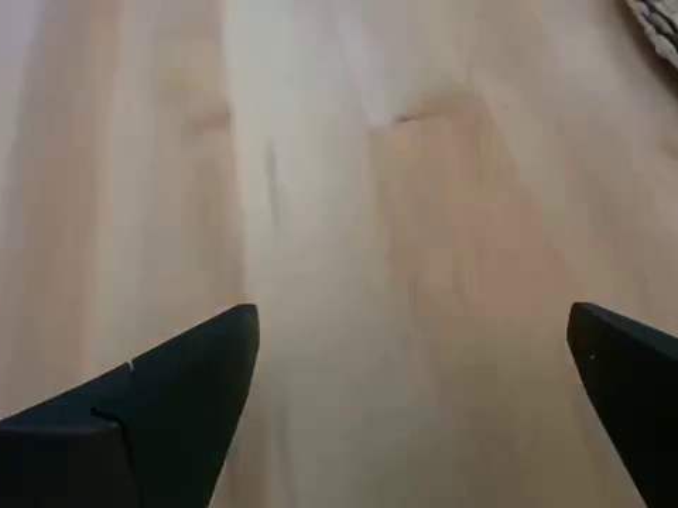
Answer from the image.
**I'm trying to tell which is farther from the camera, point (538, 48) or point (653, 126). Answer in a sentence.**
Point (538, 48) is further away.

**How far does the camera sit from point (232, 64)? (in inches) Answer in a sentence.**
That's 7.2 inches.

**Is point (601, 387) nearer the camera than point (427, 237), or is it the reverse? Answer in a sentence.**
I'd say point (601, 387).

